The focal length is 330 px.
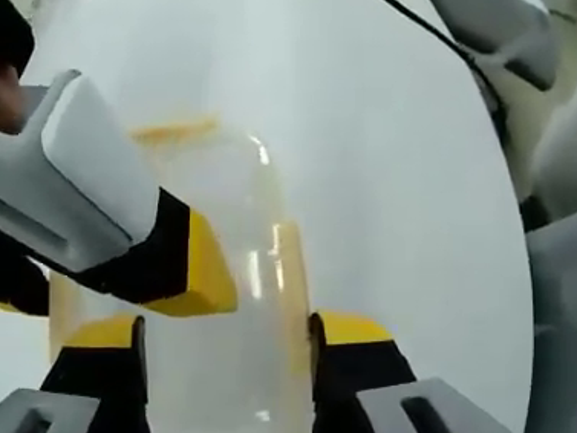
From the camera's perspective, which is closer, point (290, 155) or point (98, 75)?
point (290, 155)

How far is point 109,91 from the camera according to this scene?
9.43 inches

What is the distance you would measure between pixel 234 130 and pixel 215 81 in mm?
52

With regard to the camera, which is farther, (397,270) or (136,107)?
(136,107)

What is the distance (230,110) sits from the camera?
23.3 centimetres

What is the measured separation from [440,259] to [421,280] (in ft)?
0.064

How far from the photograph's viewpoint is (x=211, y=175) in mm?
218

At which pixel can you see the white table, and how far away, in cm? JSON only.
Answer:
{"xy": [368, 120], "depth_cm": 23.1}

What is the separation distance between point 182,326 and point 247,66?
204mm

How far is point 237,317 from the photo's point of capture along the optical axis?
0.633 feet

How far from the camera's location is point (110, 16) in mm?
271

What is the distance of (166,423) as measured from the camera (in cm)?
17.0

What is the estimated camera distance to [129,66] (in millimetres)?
247

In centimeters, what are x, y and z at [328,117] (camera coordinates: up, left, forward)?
(7.2, -3.1, 23.2)

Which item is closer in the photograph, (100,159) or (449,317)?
(100,159)

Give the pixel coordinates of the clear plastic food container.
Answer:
(224, 387)

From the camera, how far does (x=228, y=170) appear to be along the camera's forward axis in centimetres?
21.9

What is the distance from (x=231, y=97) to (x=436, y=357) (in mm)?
241

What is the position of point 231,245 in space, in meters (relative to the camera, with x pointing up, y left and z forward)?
(-0.019, 0.036, 0.205)
